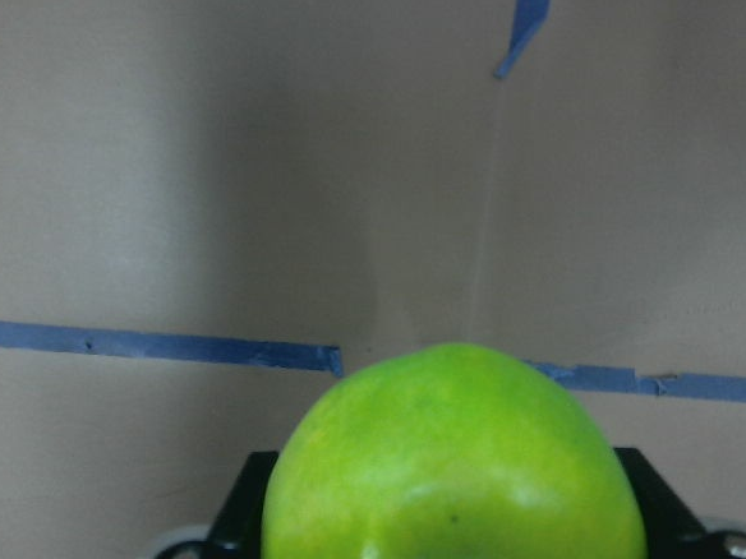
> please estimate depth for the green apple
[A] 21.1 centimetres [B] 11.8 centimetres
[B]
